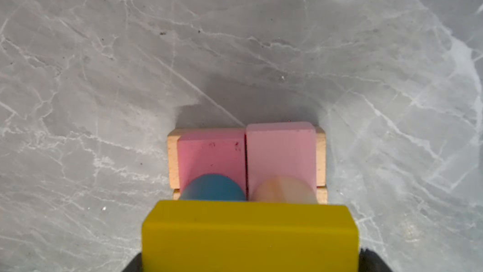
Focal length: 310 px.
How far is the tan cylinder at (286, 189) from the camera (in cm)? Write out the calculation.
Physical size ≈ 2.5 cm
Edge pixels: (256, 188), (316, 190)
Apparent size = √((316 − 256)² + (190 − 188)²) = 60 px
Depth = focal length × physical size ÷ apparent size = 310 × 2.5 ÷ 60 = 12.9 cm
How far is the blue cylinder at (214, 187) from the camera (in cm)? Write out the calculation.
Physical size ≈ 2.2 cm
Edge pixels: (186, 186), (240, 188)
Apparent size = √((240 − 186)² + (188 − 186)²) = 54 px
Depth = focal length × physical size ÷ apparent size = 310 × 2.2 ÷ 54 = 12.6 cm
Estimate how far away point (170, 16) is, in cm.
15.2
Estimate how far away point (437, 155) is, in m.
0.16
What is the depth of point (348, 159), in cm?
16.0
